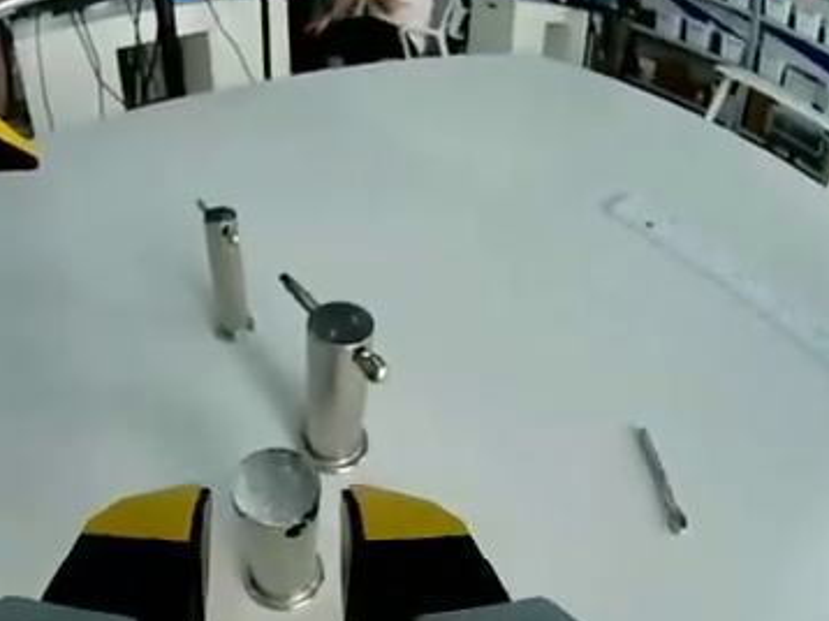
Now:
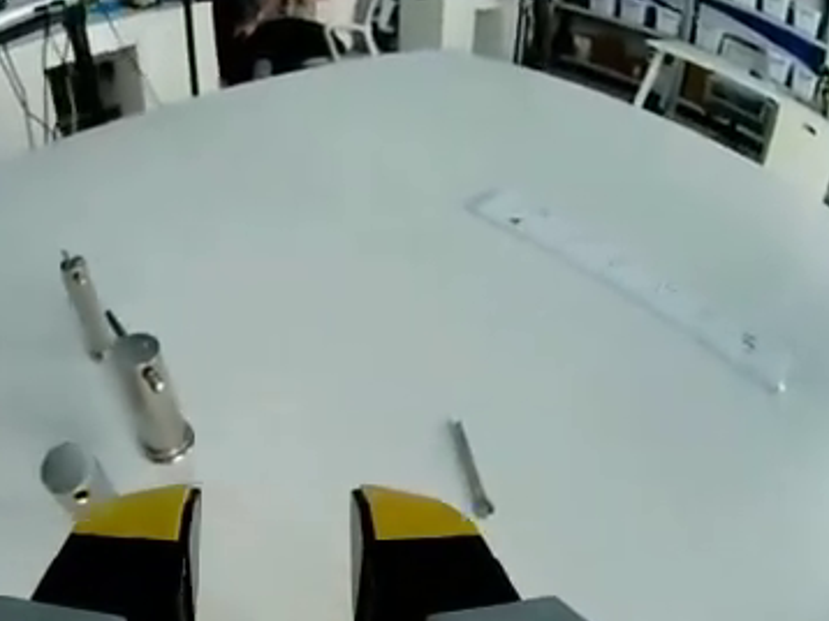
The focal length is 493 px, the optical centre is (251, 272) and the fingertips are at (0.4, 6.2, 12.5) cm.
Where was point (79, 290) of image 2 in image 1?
[224, 250]
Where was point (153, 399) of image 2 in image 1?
[350, 391]
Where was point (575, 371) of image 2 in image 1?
[728, 380]
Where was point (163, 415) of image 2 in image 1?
[345, 415]
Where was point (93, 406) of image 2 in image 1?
[222, 395]
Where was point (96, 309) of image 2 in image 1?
[236, 276]
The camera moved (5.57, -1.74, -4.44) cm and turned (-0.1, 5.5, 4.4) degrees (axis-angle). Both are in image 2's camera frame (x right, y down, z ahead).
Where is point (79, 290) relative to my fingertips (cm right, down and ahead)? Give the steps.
Match in image 1: (224, 250)
Lens distortion: too large to triangulate
Depth by eye ≈ 23.9 cm
Right of the camera ≈ -8.7 cm
Down from the camera ≈ 0.9 cm
Offset = (right, down, depth) − fingertips = (-8.7, 0.9, 23.9) − (0.4, 6.2, 12.5) = (-9.1, -5.3, 11.4) cm
Between the fingers? no
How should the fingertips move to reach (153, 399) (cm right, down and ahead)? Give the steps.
Match in image 1: (350, 391)
Lens distortion: small
Without the rotation = (350, 391) rotated by (0.1, -5.5, -4.4) degrees = (310, 382)
Disparity in x = 310 − 153 = 157 px
Pixels from centre = 310 − 251 = 59 px
Depth = (focal length × move right − pixels from centre × move ahead) / disparity = (493 × 5.57 − 59 × (-4.44)) / 157 = (2746.01 − (-261.96)) / 157 = 3007.97 / 157 = 19.2 cm
Right of the camera ≈ -3.9 cm
Down from the camera ≈ 5.2 cm
Offset = (right, down, depth) − fingertips = (-3.9, 5.2, 19.2) − (0.4, 6.2, 12.5) = (-4.3, -1.0, 6.7) cm
Between the fingers? no
